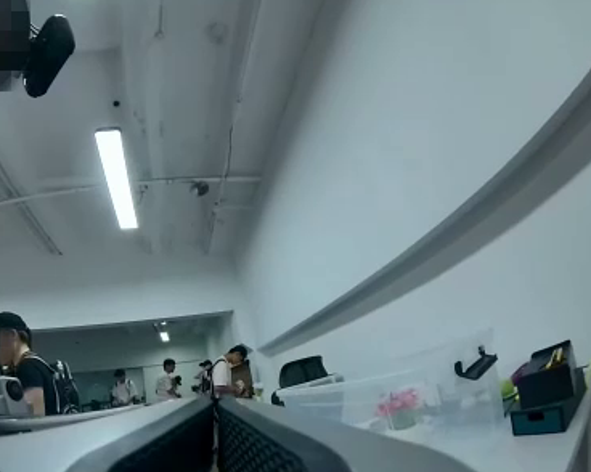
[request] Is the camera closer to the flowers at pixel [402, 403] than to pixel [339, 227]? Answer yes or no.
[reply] Yes.
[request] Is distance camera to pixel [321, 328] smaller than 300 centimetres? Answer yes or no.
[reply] Yes.
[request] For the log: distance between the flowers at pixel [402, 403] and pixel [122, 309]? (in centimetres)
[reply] Approx. 361.1 centimetres.
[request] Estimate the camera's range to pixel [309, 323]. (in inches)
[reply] Approx. 90.6 inches.
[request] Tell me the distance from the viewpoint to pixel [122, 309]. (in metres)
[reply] Approx. 2.761 metres.
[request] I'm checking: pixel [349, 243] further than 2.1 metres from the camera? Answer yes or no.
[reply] No.
